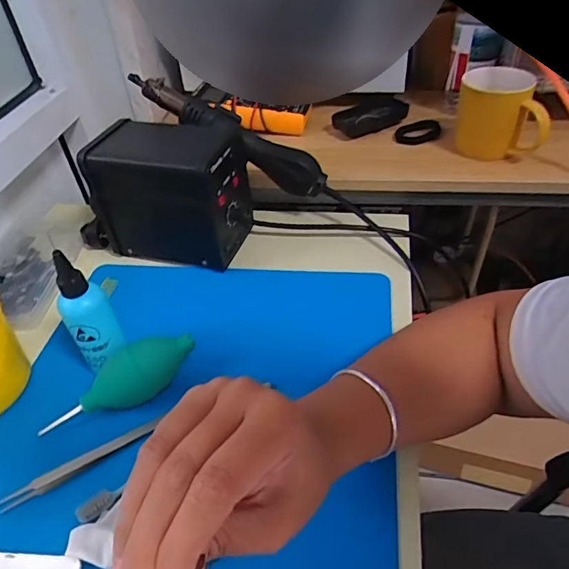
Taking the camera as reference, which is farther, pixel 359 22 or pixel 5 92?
pixel 5 92

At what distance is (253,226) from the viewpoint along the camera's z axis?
594mm

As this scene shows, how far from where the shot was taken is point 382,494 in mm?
318

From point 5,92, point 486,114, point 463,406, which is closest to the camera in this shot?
point 463,406

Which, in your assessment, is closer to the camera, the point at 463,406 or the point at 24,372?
the point at 463,406

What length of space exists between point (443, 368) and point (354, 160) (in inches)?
14.71

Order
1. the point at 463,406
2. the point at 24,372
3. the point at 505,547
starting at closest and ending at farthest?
the point at 463,406
the point at 24,372
the point at 505,547

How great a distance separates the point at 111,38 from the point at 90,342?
0.440m

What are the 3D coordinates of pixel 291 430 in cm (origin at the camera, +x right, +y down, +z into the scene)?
(0.3, 6.7, 22.1)

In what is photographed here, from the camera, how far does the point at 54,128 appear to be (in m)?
0.686

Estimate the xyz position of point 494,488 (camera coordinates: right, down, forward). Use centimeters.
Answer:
(45.2, 43.7, 102.6)

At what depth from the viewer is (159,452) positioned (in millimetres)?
211

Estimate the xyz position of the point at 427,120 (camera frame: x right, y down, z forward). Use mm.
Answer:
(206, -237, 689)

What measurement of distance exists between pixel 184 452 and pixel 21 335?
38.3 cm

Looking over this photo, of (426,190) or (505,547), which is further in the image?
(426,190)

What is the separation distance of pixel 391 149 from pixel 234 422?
528 mm

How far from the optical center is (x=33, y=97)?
657mm

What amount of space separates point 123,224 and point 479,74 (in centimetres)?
48.0

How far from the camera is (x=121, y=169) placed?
0.495 m

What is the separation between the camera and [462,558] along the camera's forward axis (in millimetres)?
507

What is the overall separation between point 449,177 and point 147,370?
1.386 ft

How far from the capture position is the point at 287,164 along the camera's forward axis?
55.9 cm

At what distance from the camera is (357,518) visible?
312mm
